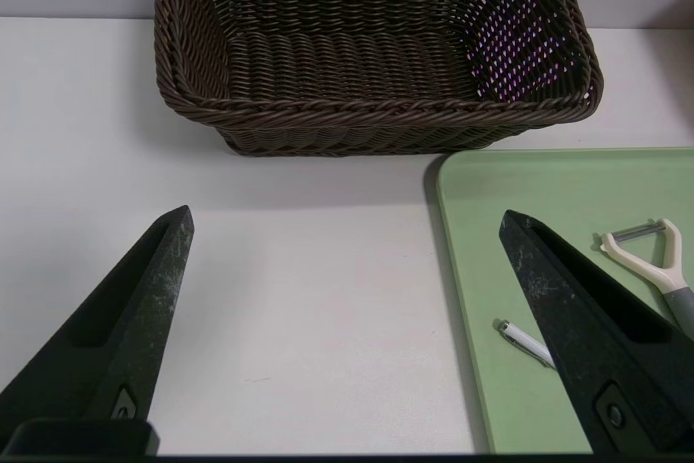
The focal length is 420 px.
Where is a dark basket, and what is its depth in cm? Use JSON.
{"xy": [318, 77], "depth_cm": 37.1}
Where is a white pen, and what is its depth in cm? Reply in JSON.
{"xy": [512, 333], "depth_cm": 29.7}
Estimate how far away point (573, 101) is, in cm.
27.0
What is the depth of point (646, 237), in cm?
34.7
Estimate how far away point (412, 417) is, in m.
0.279
